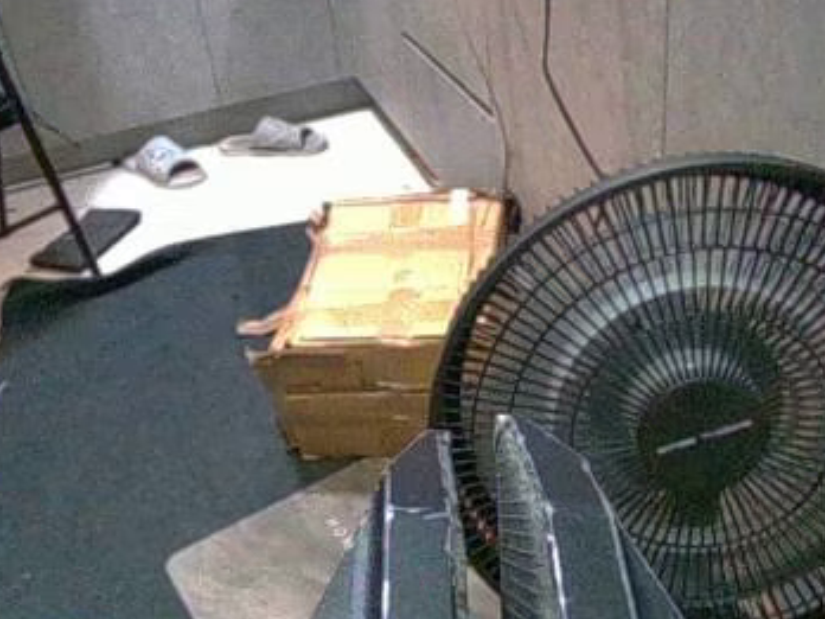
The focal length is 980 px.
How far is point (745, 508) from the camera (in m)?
0.626
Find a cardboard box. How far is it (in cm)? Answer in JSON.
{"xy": [347, 364], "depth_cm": 120.7}
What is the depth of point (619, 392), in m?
0.607
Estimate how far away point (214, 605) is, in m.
1.145
